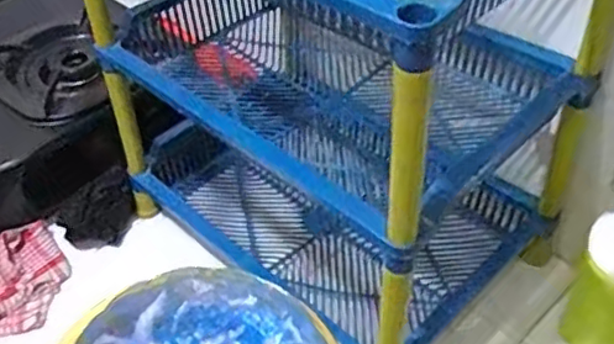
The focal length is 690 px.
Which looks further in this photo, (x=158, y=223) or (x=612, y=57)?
(x=158, y=223)

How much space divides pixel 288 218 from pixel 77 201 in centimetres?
24.8

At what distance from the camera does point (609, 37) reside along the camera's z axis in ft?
1.923

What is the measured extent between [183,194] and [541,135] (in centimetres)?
40.9

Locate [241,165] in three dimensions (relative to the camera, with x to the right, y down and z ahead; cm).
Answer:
(-8.3, -0.8, 86.0)

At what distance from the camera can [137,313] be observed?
0.530 meters

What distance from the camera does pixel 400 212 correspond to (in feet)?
1.492

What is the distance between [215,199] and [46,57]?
0.344 metres

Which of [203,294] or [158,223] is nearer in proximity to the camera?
[203,294]

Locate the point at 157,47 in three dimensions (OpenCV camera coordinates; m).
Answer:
(-0.166, -0.138, 0.745)

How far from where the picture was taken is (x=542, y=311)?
731 millimetres

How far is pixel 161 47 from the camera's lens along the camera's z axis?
2.454 ft

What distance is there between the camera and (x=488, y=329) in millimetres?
714

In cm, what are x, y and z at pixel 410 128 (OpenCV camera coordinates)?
(6.1, -2.6, 41.6)

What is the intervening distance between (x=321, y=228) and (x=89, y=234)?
0.273m

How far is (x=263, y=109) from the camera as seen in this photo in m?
0.684

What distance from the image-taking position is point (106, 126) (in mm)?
835

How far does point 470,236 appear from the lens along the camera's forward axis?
680 millimetres

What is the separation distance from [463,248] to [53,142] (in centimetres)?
47.6

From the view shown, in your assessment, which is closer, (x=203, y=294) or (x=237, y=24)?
(x=203, y=294)

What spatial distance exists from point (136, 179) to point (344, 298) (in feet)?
0.905
